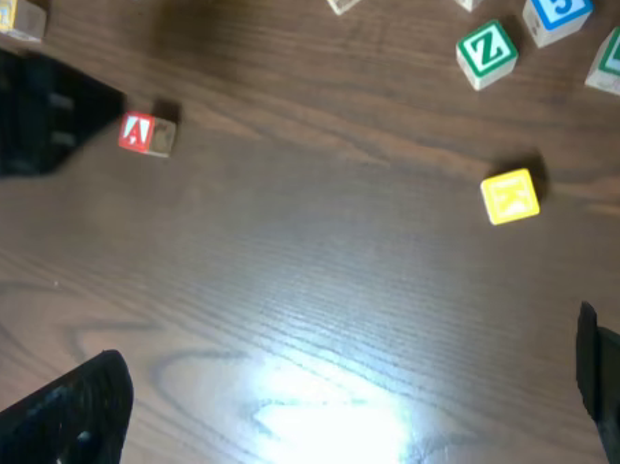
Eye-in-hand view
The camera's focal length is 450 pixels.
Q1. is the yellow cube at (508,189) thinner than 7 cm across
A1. yes

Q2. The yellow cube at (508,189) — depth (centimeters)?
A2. 28.8

